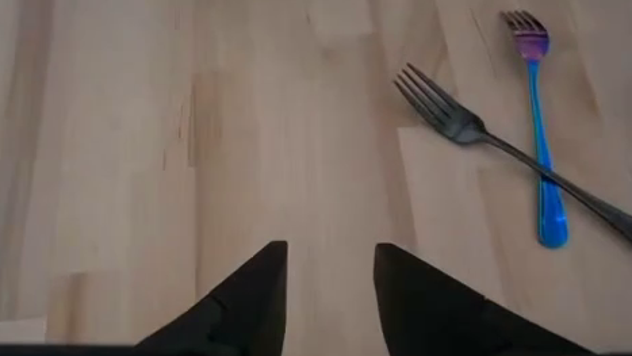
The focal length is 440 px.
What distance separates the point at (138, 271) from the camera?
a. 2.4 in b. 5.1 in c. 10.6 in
c
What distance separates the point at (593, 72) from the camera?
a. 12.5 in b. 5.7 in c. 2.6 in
a
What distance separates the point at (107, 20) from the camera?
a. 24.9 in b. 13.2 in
b
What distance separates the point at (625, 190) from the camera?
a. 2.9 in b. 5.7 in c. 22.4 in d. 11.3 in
d
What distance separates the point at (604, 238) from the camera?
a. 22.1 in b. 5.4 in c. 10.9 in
c
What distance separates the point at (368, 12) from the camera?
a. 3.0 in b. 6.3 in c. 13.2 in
c
